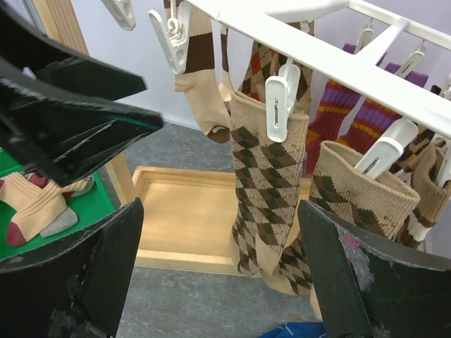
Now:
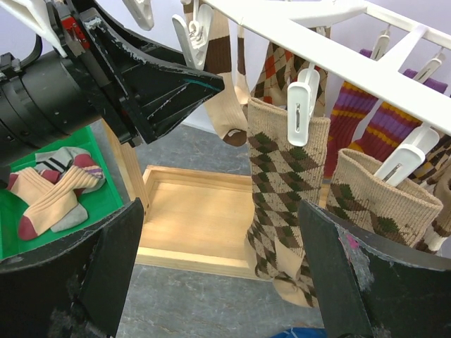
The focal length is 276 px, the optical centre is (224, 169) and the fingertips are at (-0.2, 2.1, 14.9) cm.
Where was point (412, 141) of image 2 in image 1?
[391, 134]
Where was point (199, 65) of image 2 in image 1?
[180, 65]
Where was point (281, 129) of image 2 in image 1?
[261, 124]
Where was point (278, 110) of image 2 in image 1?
[259, 105]
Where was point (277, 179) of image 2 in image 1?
[258, 175]
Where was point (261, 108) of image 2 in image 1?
[242, 101]
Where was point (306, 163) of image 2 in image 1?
[285, 159]
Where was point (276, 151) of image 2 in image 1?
[257, 146]
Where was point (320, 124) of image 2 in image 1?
[299, 121]
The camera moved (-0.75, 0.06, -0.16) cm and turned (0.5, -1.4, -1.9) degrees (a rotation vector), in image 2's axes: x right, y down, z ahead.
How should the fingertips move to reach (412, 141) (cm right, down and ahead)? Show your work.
In image 1: (391, 134)
Lens distortion: small
Without the rotation = (391, 134) rotated by (-0.5, 1.4, 1.9) degrees = (401, 142)
Disparity in x = 401 - 412 = -11 px
Pixels from centre = 401 - 224 = 177 px
Depth = (focal length * move right - pixels from centre * move ahead) / disparity = (276 * (-0.75) - 177 * (-0.16)) / (-11) = (-207 - (-28.32)) / (-11) = -178.68 / (-11) = 16.2 cm
Right of the camera ≈ 11.2 cm
Down from the camera ≈ -1.7 cm
Offset = (right, down, depth) - fingertips = (11.2, -1.7, 16.2) - (-0.2, 2.1, 14.9) = (11.4, -3.8, 1.3) cm
If I closed now, would that point be between the fingertips? no
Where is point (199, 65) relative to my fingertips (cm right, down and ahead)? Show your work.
In image 1: (180, 65)
Lens distortion: small, but there's too little parallax to triangulate reliably
Estimated depth ≈ 23.8 cm
Right of the camera = (x - centre x) * depth / focal length = (199 - 224) * 23.8 / 276 = -2.2 cm
Down from the camera = (y - centre y) * depth / focal length = (65 - 169) * 23.8 / 276 = -9.0 cm
Offset = (right, down, depth) - fingertips = (-2.2, -9.0, 23.8) - (-0.2, 2.1, 14.9) = (-2.0, -11.1, 8.9) cm
If I closed now, would that point be between the fingertips? no
